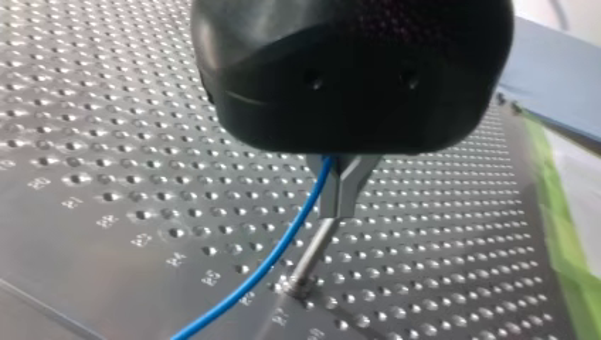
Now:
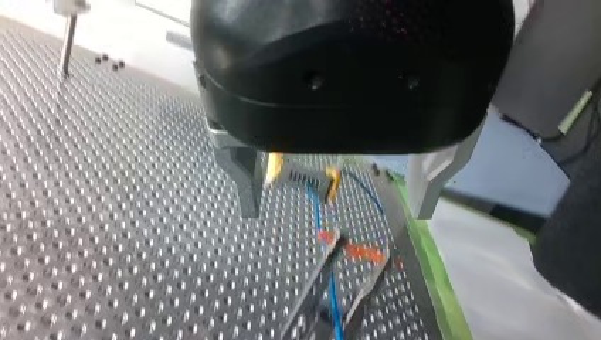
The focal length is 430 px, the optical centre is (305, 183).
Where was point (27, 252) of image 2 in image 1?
[132, 76]
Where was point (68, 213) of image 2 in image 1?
[175, 57]
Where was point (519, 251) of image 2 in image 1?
out of view
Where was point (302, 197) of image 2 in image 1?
hidden
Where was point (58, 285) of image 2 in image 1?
[154, 106]
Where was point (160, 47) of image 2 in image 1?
out of view
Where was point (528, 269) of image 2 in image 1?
out of view
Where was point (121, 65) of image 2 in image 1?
out of view
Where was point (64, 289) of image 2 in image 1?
[159, 110]
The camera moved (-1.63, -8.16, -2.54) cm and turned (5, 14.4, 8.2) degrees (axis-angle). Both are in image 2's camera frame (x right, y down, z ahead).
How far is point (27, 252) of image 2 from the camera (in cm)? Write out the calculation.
Same point in image 1: (132, 76)
Lens distortion: small
Corrected for the turn = (132, 76) rotated by (-5, -14.4, -8.2) degrees = (-20, 139)
Disparity in y = 139 − 252 = -113 px
Pixels from centre = 139 − 183 = -44 px
Depth = (focal length × move down − pixels from centre × move ahead) / disparity = (430 × (-8.16) − (-44) × (-2.54)) / (-113) = (-3508.8 − 111.76) / (-113) = -3620.56 / (-113) = 32.0 cm
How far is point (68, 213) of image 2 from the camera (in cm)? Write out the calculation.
Same point in image 1: (175, 57)
Lens distortion: small
Corrected for the turn = (175, 57) rotated by (-5, -14.4, -8.2) degrees = (32, 114)
Disparity in y = 114 − 213 = -99 px
Pixels from centre = 114 − 183 = -69 px
Depth = (focal length × move down − pixels from centre × move ahead) / disparity = (430 × (-8.16) − (-69) × (-2.54)) / (-99) = (-3508.8 − 175.26) / (-99) = -3684.06 / (-99) = 37.2 cm
